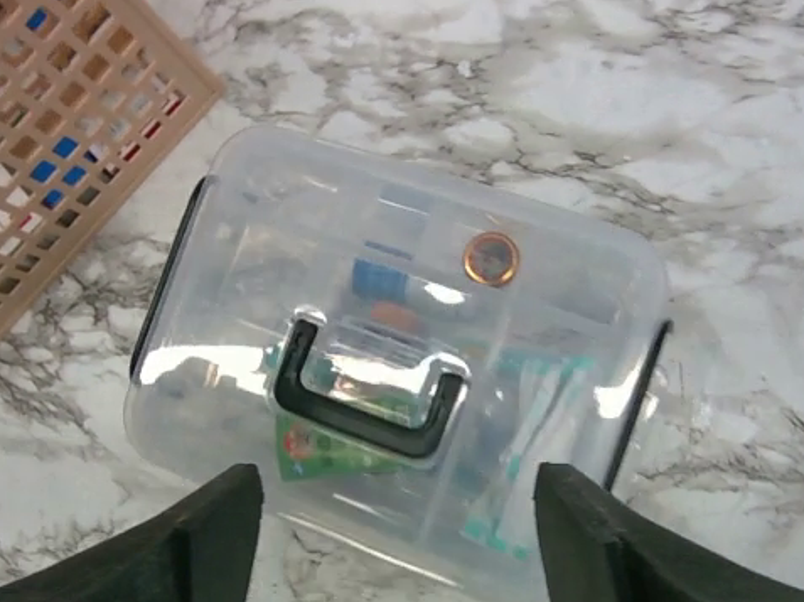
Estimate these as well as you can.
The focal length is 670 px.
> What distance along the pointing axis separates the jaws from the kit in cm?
11
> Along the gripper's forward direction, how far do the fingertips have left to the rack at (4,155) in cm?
26
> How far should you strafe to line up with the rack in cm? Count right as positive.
-23
